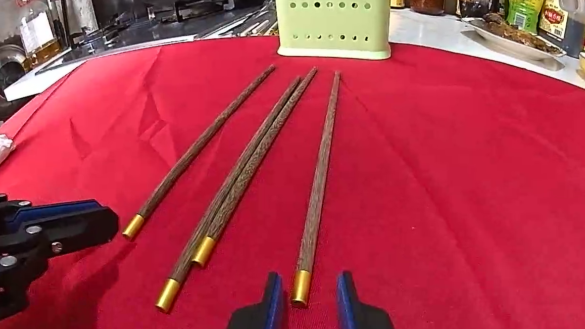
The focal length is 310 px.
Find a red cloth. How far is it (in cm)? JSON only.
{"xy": [491, 205], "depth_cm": 16.4}
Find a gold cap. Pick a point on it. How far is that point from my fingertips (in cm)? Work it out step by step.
Where the fingertips would meet: pixel (310, 291), depth ≈ 12.9 cm
Gold cap: pixel (300, 294), depth ≈ 12.8 cm
Forward = object depth − fingertip depth = 12.8 − 12.9 = -0.1 cm
Right of the fingertips ≈ -0.5 cm
Down from the fingertips ≈ 0.1 cm
Distance = √(forward² + right² + down²) = √((-0.1)² + (-0.5)² + 0.1²) = 0.5 cm
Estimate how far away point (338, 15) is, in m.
0.310
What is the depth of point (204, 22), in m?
0.559
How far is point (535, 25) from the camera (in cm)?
53.0
